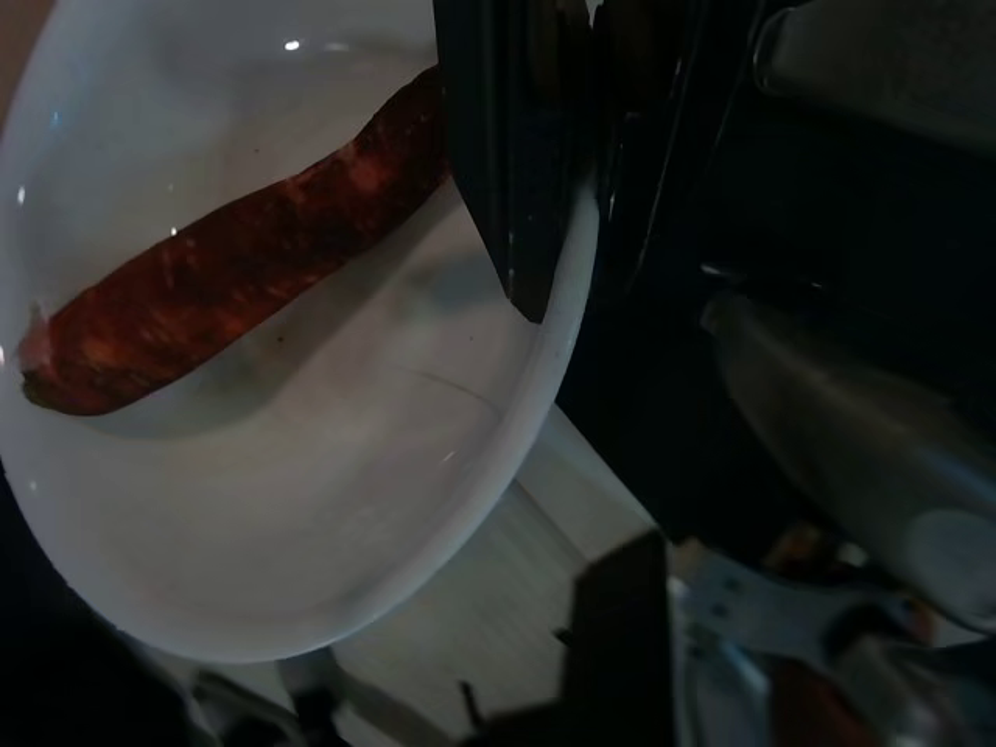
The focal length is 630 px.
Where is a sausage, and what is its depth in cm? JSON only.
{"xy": [220, 302], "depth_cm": 13.5}
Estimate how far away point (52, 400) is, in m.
0.144
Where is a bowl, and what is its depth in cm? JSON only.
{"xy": [312, 467], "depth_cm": 14.2}
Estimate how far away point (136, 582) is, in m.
0.119
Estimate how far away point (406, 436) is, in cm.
13.3
